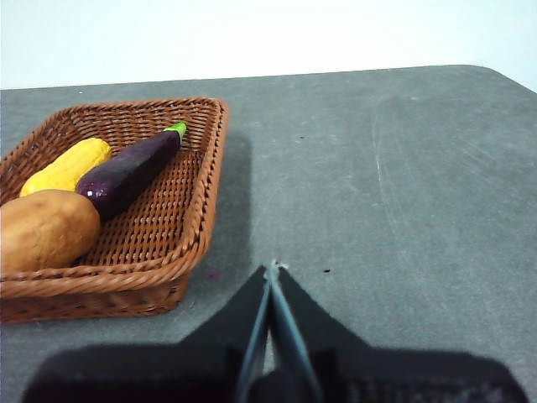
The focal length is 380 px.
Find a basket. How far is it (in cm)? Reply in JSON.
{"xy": [135, 272], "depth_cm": 21.1}
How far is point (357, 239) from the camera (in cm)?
32.3
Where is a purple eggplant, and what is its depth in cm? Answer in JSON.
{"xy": [112, 185], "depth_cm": 31.4}
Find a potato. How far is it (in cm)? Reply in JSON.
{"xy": [51, 227], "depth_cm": 25.3}
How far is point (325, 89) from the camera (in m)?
0.641
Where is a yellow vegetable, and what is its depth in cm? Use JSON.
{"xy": [92, 151], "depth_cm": 37.0}
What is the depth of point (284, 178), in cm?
41.1
